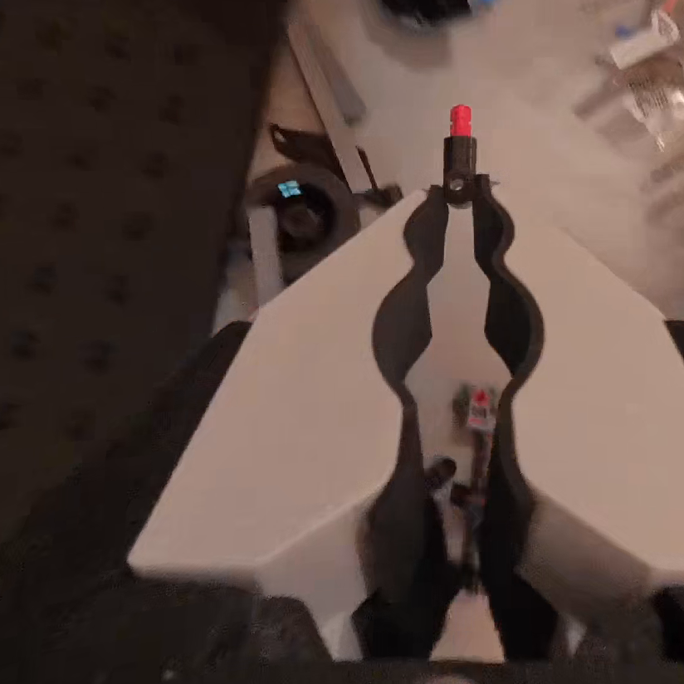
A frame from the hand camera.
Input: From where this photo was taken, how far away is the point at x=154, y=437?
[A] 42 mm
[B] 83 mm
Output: B
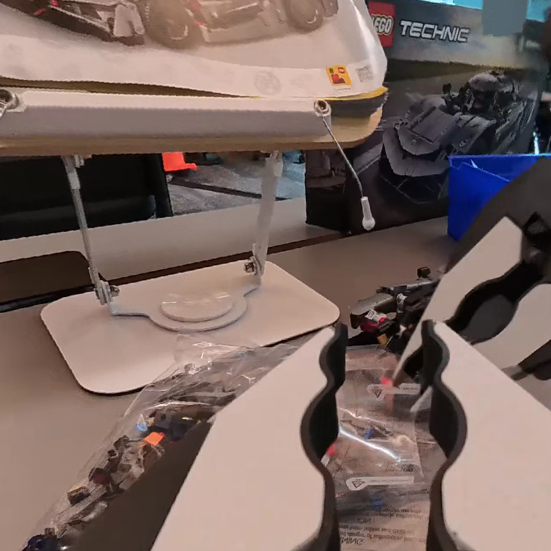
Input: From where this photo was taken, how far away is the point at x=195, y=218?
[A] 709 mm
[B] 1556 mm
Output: A
